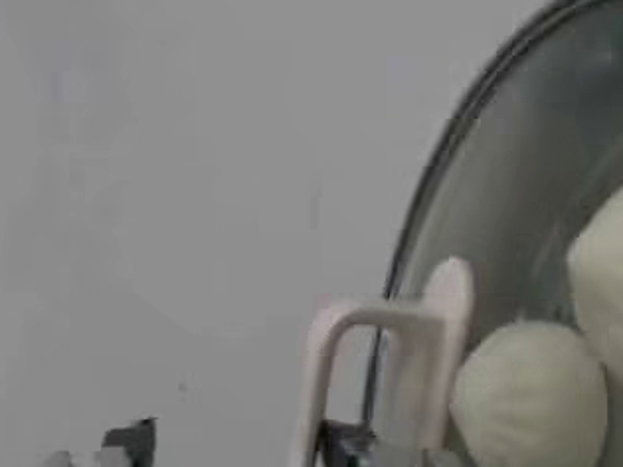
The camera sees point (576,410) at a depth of 0.279 metres.
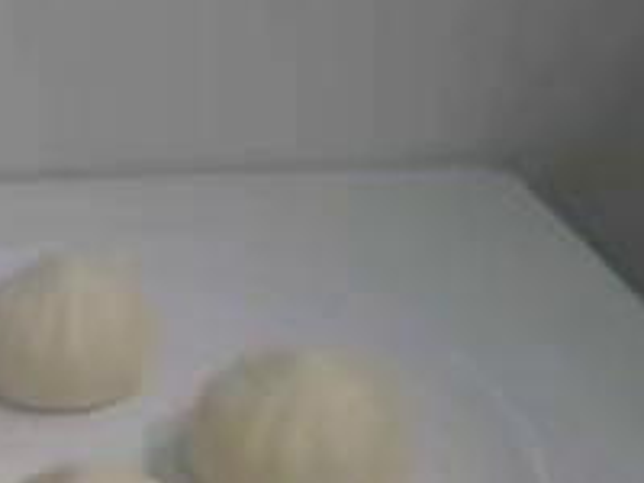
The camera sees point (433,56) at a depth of 0.675 metres.
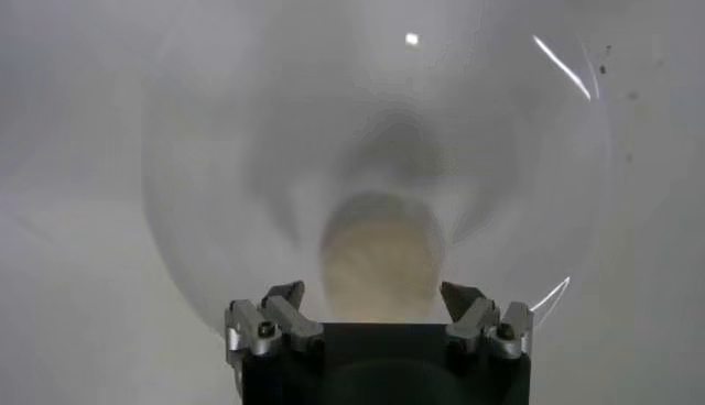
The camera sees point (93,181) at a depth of 0.246 metres.
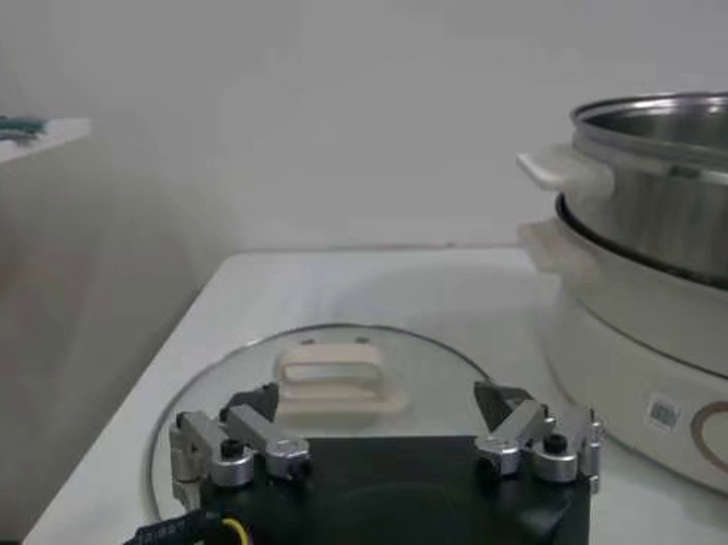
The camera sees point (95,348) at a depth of 0.805 metres.
